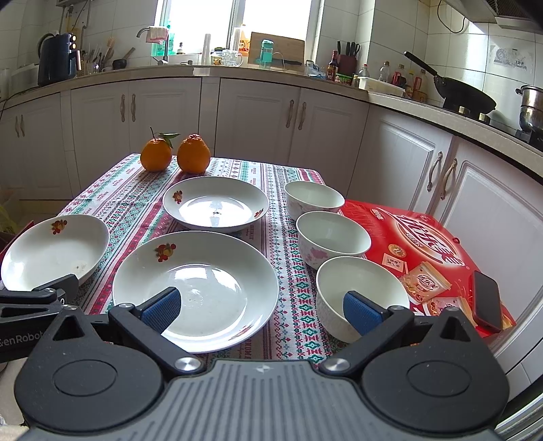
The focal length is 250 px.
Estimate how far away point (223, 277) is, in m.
0.31
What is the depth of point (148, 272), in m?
0.29
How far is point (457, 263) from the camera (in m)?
0.44
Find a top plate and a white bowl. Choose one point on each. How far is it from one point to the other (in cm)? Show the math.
Top plate: pixel (217, 204), depth ~ 46.8 cm
White bowl: pixel (227, 284), depth ~ 30.0 cm
Difference in the image plane ~ 12.3 cm
Depth difference = 46.8 - 30.0 = 16.8 cm
Total distance = sqrt(difference in the image plane**2 + depth difference**2) = sqrt(12.3**2 + 16.8**2) = 20.8 cm
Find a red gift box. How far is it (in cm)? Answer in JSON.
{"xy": [411, 244], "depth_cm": 47.5}
